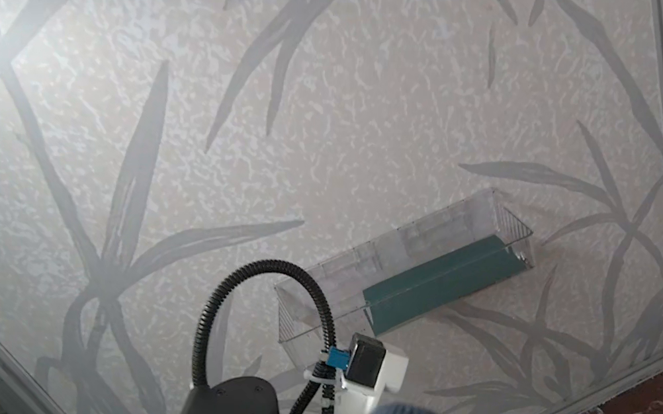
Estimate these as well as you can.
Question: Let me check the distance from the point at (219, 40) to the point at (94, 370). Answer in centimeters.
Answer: 47

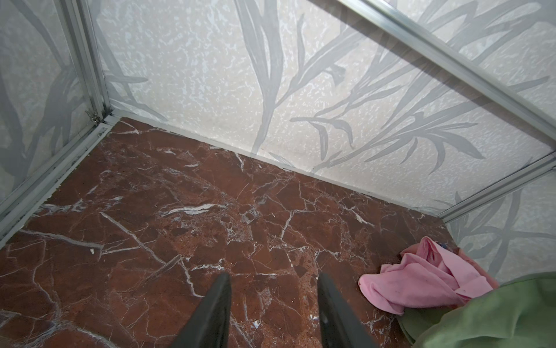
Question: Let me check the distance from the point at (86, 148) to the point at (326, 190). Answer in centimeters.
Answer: 58

